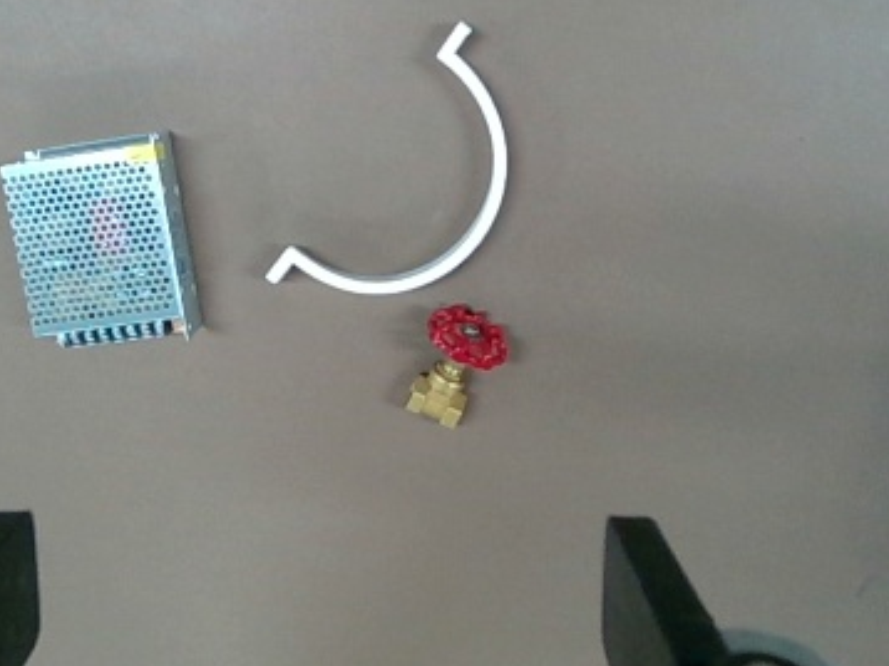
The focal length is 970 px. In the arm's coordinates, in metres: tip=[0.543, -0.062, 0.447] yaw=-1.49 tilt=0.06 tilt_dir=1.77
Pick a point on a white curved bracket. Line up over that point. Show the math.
White curved bracket: at (458, 254)
Where the gripper would land: (409, 234)
Gap right in the image ≈ 0.029 m
Gap up in the image ≈ -0.010 m
Image right, in the arm's axes = (cos(yaw), sin(yaw)) = (cos(-1.49), sin(-1.49)) = (0.081, -0.997)
Image up, in the arm's axes = (-sin(yaw), cos(yaw)) = (0.997, 0.081)
Move = gap right × image right + gap up × image up = 0.029 × (0.081, -0.997) + (-0.010) × (0.997, 0.081) = (-0.008, -0.030) m
Goal = tip + move = (0.543, -0.062) + (-0.008, -0.030) = (0.535, -0.092) m
Length of the move = √((-0.008)² + (-0.030)²) = 0.031 m
Lined up already (within 0.02 m)? 0.031 ≥ 0.02, so no
